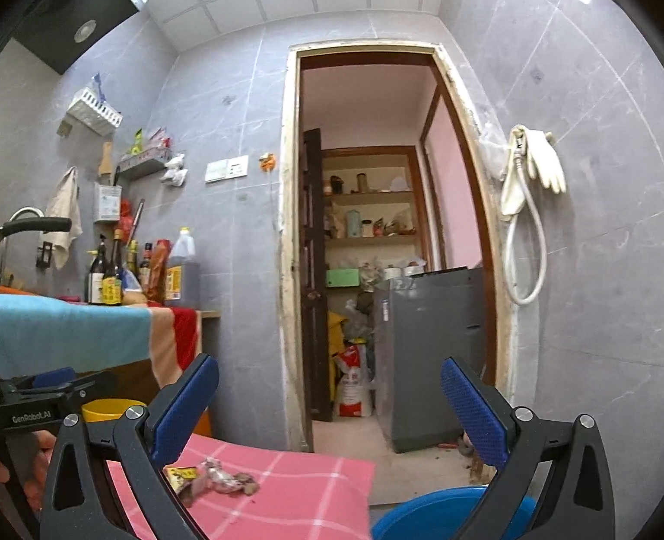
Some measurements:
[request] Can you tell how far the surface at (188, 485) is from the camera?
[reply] Around 21.4 cm.
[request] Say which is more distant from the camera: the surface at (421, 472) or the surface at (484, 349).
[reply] The surface at (484, 349).
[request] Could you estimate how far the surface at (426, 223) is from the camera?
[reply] Around 197.0 cm.
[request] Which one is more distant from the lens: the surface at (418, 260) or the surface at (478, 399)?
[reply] The surface at (418, 260).
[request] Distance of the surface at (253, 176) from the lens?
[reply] Around 84.4 cm.
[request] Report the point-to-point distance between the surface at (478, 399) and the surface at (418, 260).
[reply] Around 200.3 cm.
